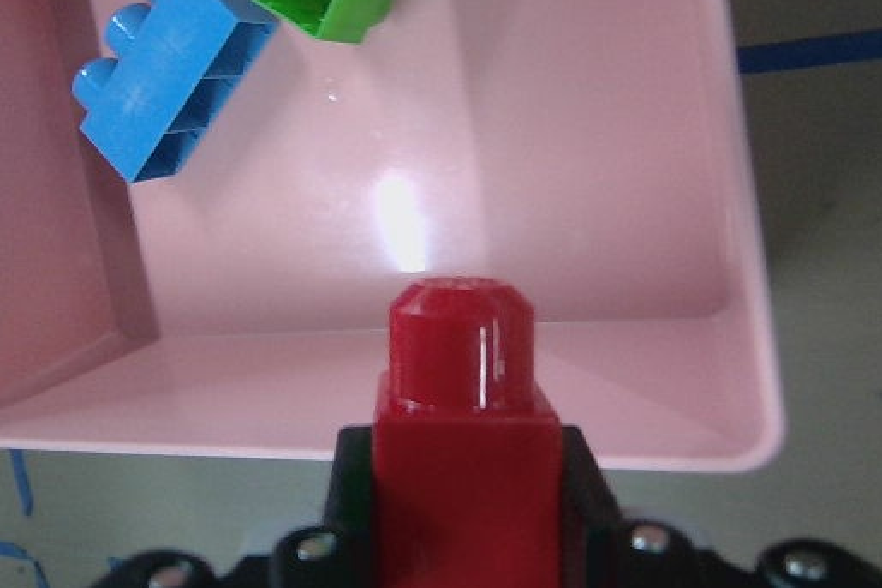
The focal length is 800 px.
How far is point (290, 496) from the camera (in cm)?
39.9
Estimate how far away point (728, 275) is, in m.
0.30
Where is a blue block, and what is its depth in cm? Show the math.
Location: (185, 48)
Opposite edges: (106, 28), (221, 106)
Size in pixels = √((221 − 106)² + (106 − 28)²) = 139 px
True size ≈ 6.0 cm
Distance from the camera = focal length × true size ÷ size in pixels = 800 × 6.0 ÷ 139 = 34.5 cm
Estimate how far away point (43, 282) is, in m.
0.38
